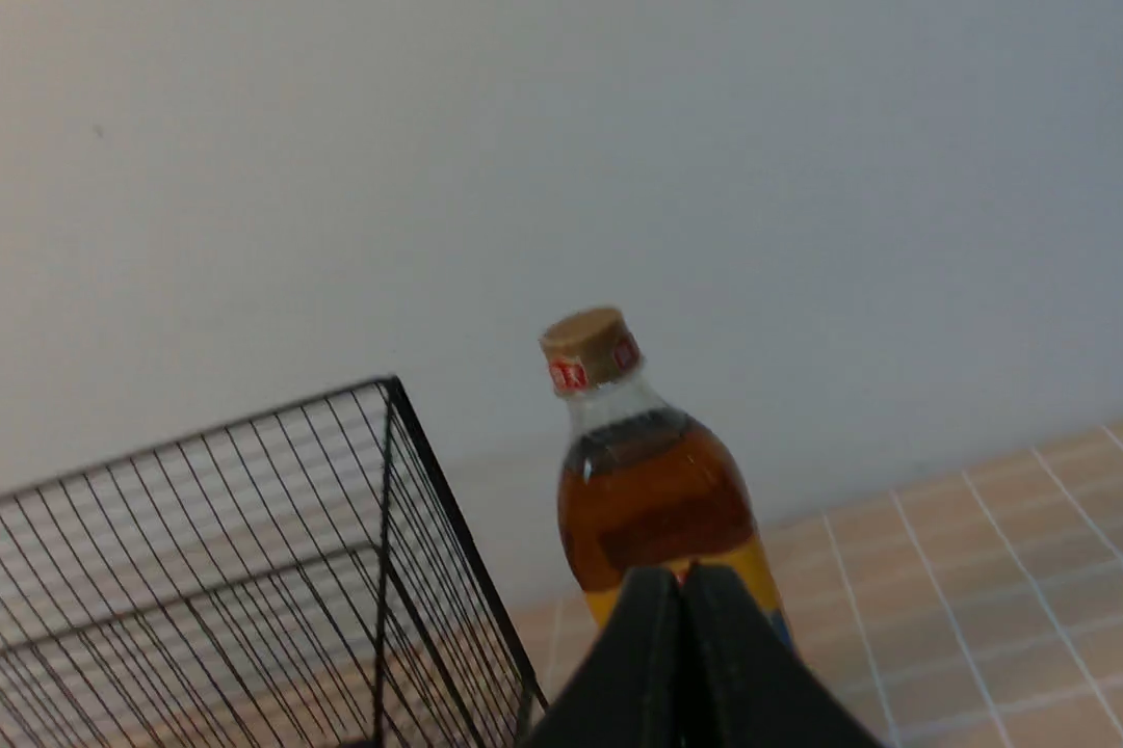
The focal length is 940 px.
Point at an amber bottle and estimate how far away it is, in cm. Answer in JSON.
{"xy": [649, 489], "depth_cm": 35.4}
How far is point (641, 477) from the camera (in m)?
0.352
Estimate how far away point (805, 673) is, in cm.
8.8
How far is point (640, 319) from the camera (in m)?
0.592
